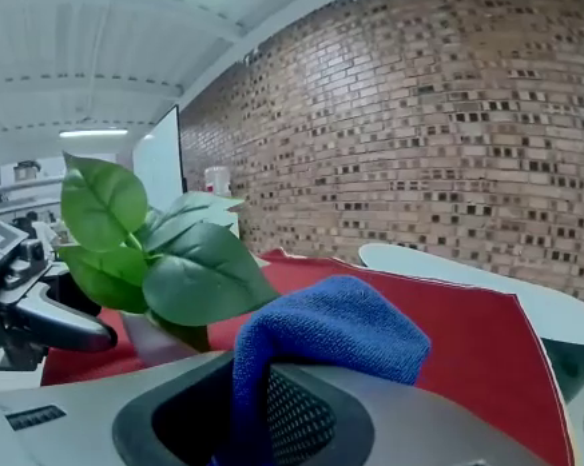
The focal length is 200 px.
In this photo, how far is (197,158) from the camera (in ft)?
9.607

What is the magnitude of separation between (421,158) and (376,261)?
80.2 centimetres

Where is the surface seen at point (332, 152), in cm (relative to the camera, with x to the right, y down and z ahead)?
(33.8, -65.1, 164.1)

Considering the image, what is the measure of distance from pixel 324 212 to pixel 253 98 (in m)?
1.531

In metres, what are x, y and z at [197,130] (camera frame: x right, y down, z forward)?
(-1.434, -1.686, 2.833)

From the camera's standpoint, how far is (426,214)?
4.220ft

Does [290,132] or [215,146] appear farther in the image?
[215,146]

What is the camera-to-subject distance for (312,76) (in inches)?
63.77

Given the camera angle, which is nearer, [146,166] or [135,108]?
[146,166]

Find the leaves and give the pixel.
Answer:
(175, 265)

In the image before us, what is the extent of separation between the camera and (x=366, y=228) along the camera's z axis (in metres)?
1.552

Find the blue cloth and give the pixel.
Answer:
(321, 333)

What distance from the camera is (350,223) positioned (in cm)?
162.5

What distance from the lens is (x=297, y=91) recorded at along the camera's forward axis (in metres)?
1.728

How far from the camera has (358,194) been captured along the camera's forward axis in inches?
61.24

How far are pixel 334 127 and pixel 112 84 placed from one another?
146.21 inches

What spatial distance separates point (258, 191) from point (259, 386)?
2.225m

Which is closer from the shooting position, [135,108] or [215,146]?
[215,146]

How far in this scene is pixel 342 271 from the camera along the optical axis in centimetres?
52.2
